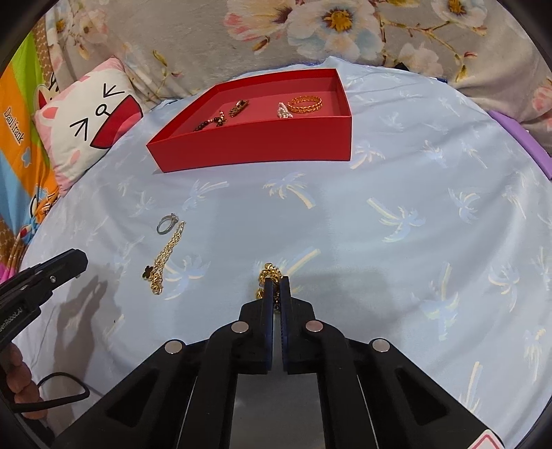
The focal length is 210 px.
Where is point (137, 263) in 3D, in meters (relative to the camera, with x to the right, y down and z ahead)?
(-0.129, 0.029, 0.166)

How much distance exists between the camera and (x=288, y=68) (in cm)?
40.7

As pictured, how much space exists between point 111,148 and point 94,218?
0.345 m

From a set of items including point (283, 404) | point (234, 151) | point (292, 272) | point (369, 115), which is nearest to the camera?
point (283, 404)

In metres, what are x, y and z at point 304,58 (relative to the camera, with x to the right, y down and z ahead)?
(0.066, -0.428, 0.396)

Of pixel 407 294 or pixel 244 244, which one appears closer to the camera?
pixel 407 294

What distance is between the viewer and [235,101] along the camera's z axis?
37.6 cm

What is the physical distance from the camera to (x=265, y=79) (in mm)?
333

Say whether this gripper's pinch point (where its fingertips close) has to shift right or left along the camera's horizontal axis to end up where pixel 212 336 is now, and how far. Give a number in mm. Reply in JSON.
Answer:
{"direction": "left", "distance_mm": 25}

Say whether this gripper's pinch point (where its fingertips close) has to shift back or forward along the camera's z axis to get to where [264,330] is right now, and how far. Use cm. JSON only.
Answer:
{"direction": "back", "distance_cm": 5.0}

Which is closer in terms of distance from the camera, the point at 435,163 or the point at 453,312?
the point at 453,312

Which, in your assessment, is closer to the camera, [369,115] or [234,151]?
[234,151]

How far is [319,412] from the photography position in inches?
3.20

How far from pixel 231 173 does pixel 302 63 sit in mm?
424

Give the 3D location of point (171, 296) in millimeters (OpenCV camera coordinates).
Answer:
(-79, 48, 140)

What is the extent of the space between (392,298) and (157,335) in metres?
0.159

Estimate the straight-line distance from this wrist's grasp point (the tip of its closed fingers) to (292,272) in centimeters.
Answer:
1.6

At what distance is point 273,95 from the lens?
35.4cm

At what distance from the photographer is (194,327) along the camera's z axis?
0.123m

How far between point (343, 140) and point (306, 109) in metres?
0.139

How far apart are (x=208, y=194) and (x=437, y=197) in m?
0.221

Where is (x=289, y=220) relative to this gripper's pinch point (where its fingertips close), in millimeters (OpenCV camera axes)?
(9, -45, 36)

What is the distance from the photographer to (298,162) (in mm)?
210

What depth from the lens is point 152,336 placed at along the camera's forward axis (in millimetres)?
121

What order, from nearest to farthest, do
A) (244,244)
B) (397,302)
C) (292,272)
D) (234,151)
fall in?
1. (397,302)
2. (292,272)
3. (244,244)
4. (234,151)

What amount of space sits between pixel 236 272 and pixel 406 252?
12.0 centimetres

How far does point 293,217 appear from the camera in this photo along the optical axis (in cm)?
16.7
